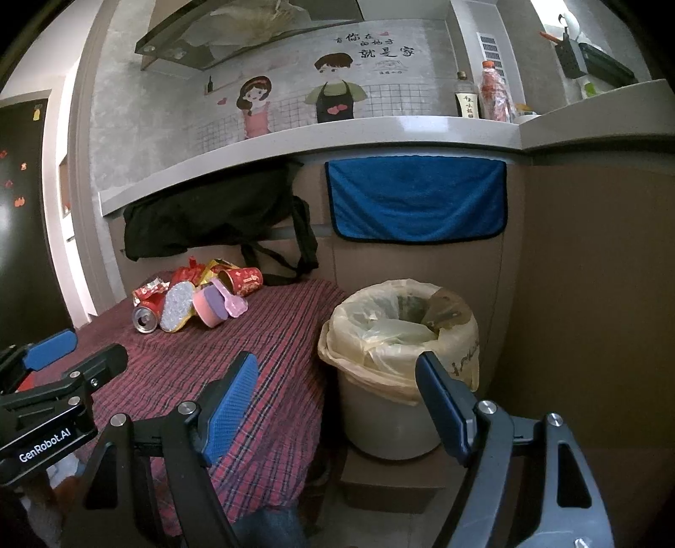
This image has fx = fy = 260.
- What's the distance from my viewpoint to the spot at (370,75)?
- about 804 mm
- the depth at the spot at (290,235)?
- about 566 mm
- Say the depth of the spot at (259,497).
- about 203 mm
